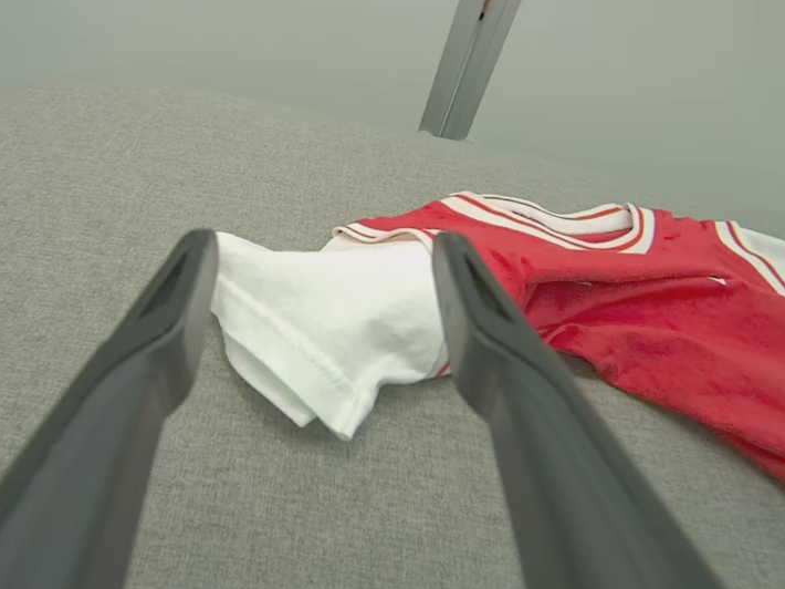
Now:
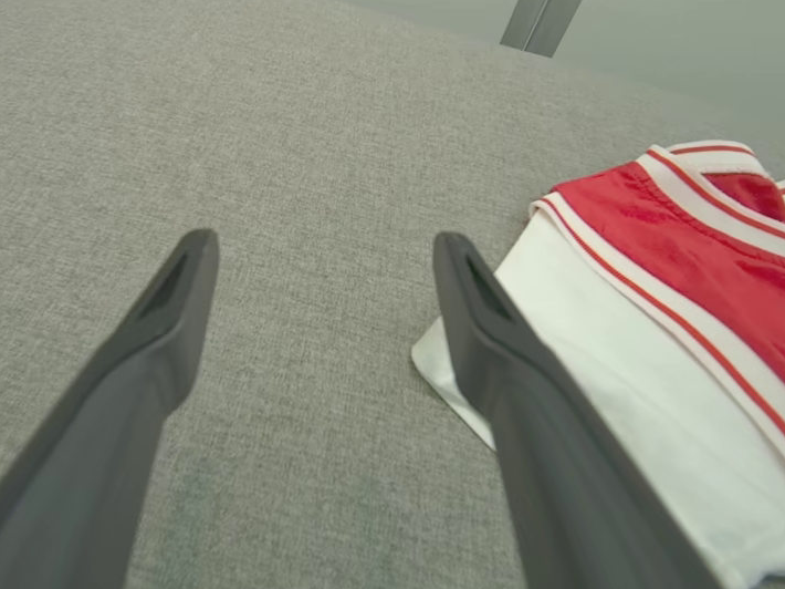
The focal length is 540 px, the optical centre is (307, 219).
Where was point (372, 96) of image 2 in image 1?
[292, 202]
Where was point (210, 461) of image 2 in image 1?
[146, 575]
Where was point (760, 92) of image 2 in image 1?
[653, 153]
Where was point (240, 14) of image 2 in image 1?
[171, 127]
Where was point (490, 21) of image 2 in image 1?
[406, 109]
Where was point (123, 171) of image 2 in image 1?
[60, 295]
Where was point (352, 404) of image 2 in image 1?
[274, 506]
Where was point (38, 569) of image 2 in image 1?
on the gripper
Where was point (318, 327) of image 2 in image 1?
[243, 434]
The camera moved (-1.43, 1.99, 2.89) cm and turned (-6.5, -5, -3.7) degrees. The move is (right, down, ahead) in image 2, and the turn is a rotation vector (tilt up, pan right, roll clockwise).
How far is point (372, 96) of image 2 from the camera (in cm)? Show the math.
Same point in image 1: (292, 202)
Lens distortion: small
Corrected for the turn = (292, 202) rotated by (6.5, 5, 3.7) degrees = (342, 141)
Shift in y = 141 - 96 = 45 px
Pixels from centre = 141 - 219 = -78 px
Depth = (focal length × move down - pixels from centre × move ahead) / shift = (540 × 1.99 - (-78) × 2.89) / 45 = (1074.6 - (-225.42)) / 45 = 1300.02 / 45 = 28.9 cm
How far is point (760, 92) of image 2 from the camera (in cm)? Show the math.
Same point in image 1: (653, 153)
Lens distortion: too large to triangulate
Depth ≈ 67.8 cm
